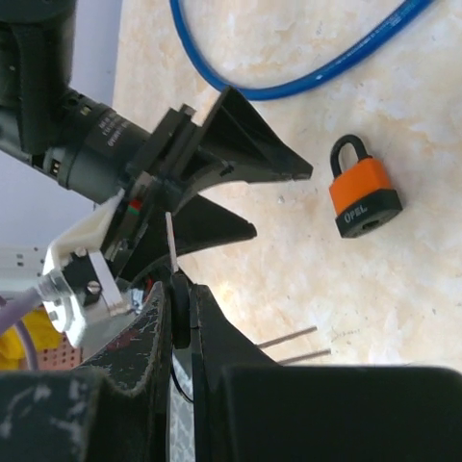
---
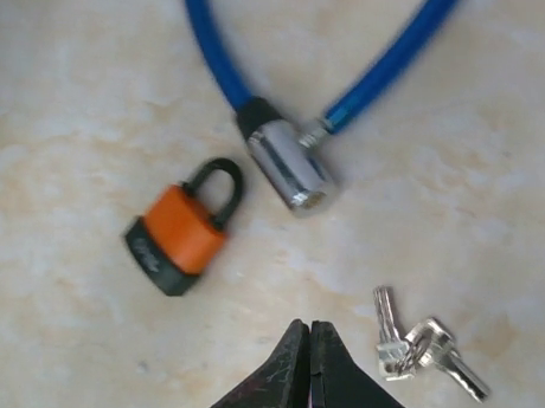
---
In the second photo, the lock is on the left.
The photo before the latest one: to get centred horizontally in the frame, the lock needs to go left.
